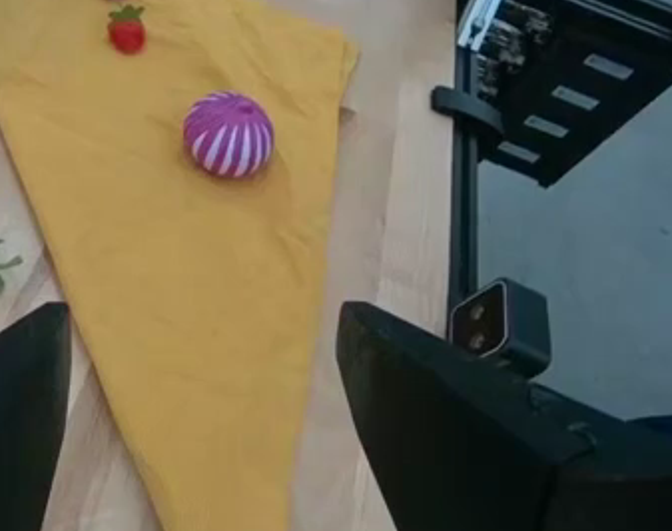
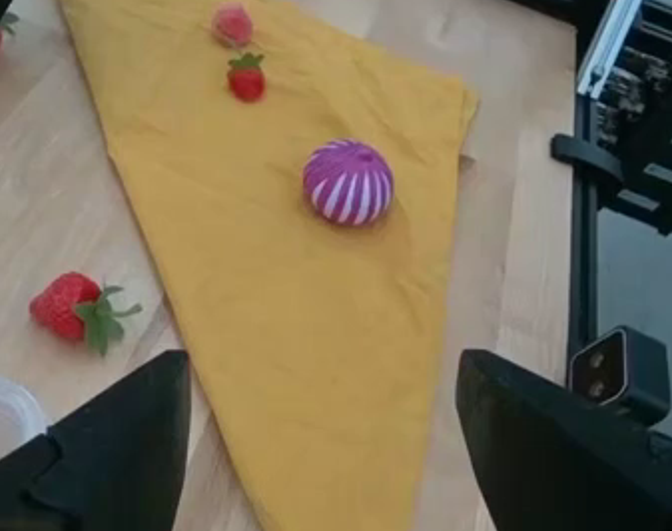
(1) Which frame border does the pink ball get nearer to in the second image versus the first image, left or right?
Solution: Right.
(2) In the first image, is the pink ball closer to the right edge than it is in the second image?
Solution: No.
